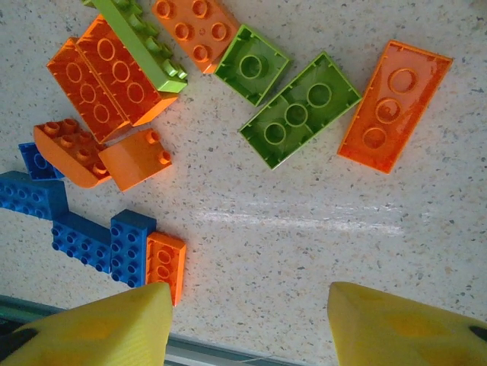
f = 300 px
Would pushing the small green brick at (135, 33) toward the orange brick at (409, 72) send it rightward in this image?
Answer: yes
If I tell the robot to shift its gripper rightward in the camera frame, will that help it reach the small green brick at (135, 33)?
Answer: no
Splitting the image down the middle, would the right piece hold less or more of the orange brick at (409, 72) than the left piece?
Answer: more
